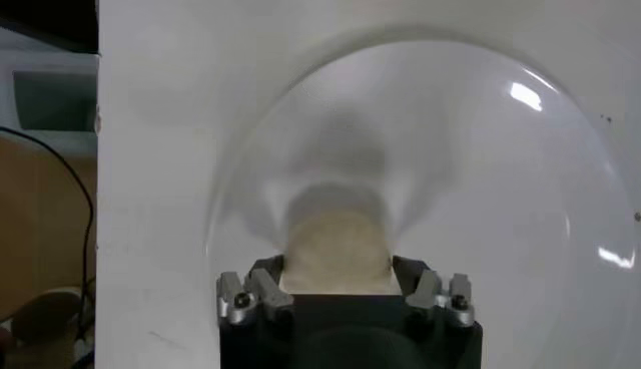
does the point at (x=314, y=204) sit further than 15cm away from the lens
Yes.
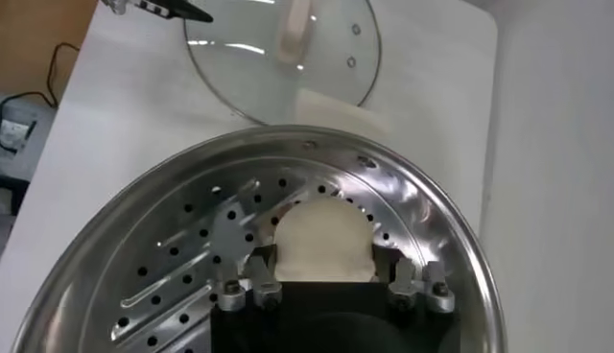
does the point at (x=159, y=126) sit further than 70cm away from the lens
No.
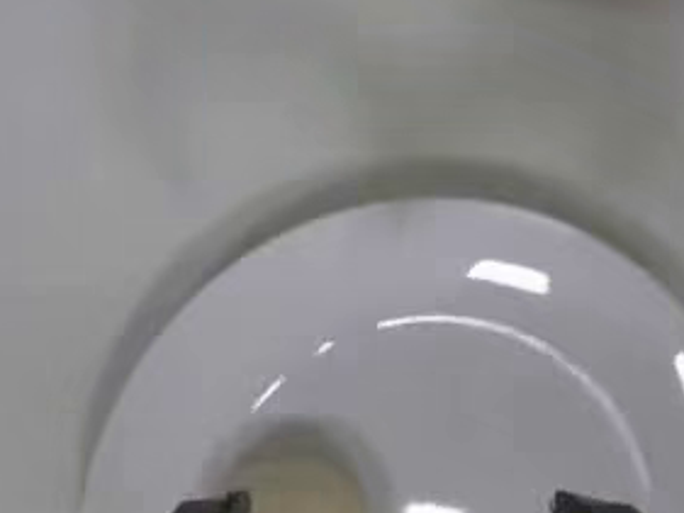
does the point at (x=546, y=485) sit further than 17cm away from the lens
Yes.
